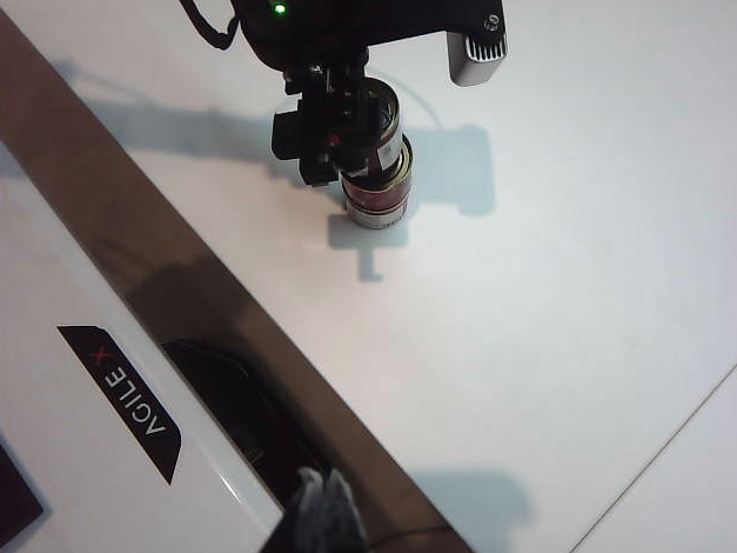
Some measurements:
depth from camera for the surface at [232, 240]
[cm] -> 43.8 cm
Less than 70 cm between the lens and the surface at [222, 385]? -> nope
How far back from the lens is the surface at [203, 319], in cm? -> 119.9 cm
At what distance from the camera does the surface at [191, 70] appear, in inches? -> 19.1 in
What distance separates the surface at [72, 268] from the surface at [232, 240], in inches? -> 5.0 in
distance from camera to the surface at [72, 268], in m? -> 0.434 m
